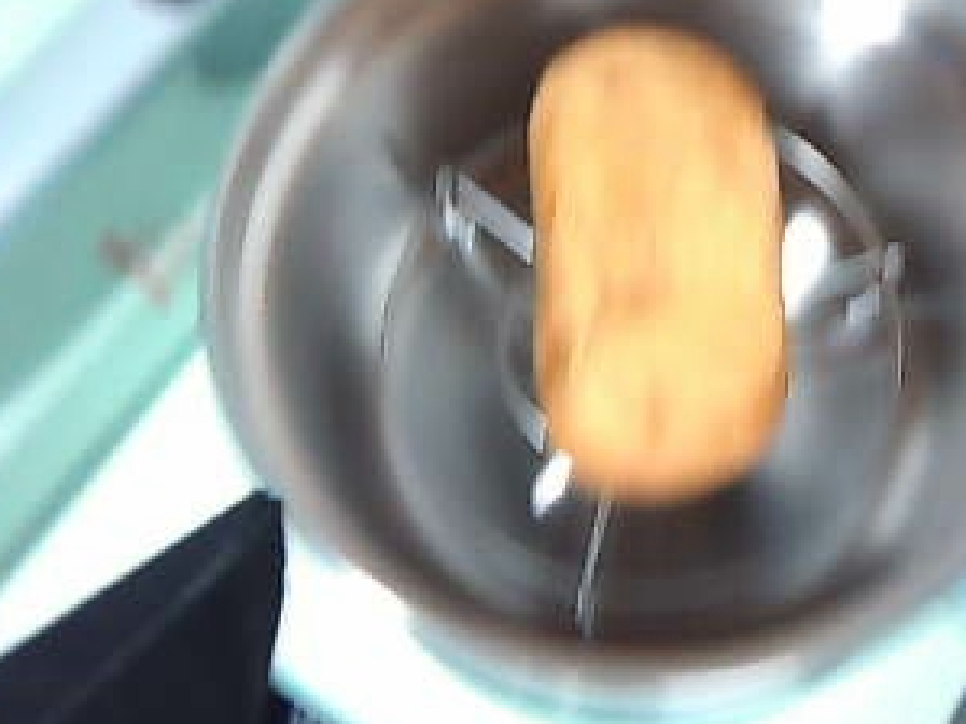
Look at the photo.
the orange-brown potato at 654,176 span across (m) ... 0.044
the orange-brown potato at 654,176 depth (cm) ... 26.3
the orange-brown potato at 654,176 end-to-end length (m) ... 0.092
